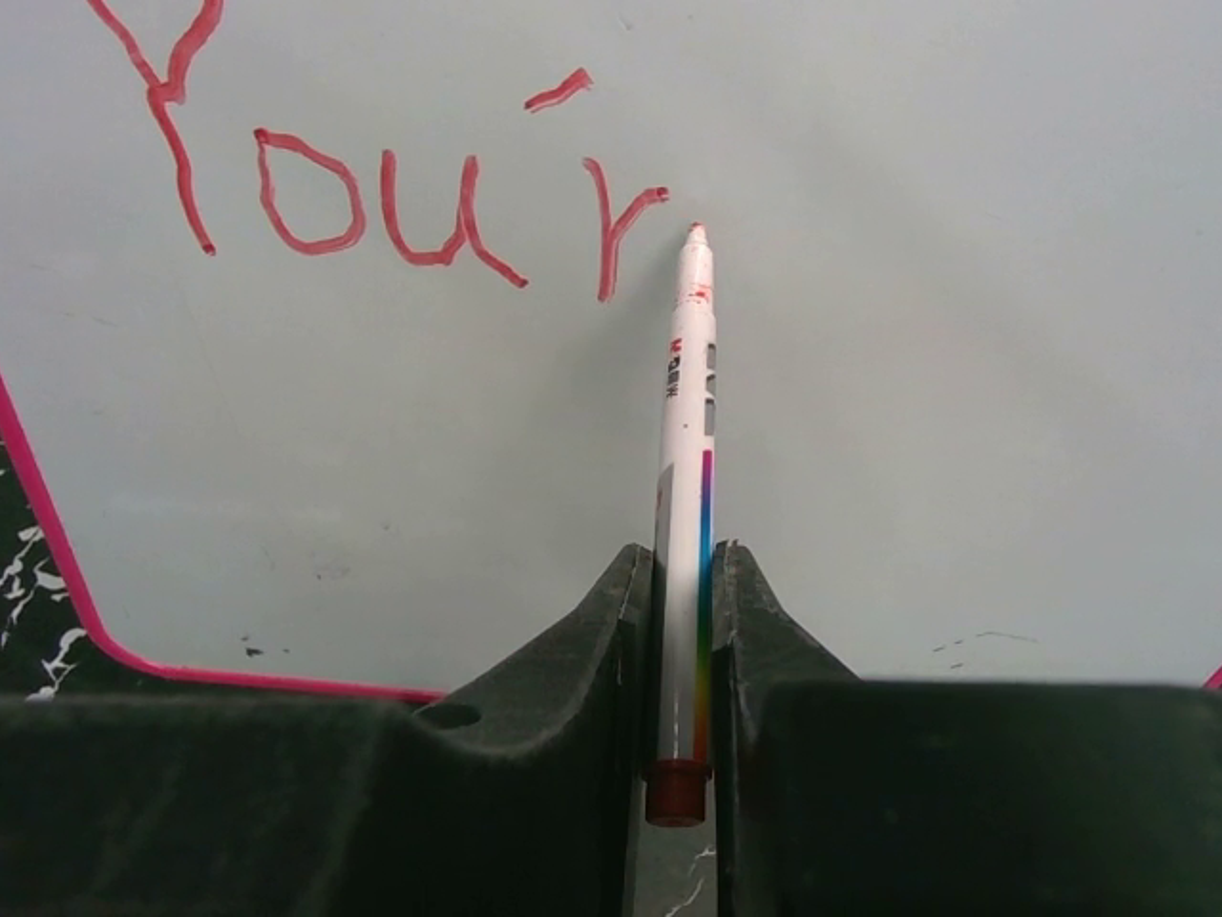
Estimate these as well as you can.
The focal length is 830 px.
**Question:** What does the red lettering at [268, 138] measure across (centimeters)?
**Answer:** My estimate is 2.3 cm.

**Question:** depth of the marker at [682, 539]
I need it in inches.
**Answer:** 5.3 in, roughly.

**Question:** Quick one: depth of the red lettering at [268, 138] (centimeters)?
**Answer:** Roughly 17.8 cm.

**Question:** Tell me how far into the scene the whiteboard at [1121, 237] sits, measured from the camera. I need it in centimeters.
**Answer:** Roughly 20.0 cm from the viewpoint.

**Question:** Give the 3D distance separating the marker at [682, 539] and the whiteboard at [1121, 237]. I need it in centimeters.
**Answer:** I get 13.9 cm.

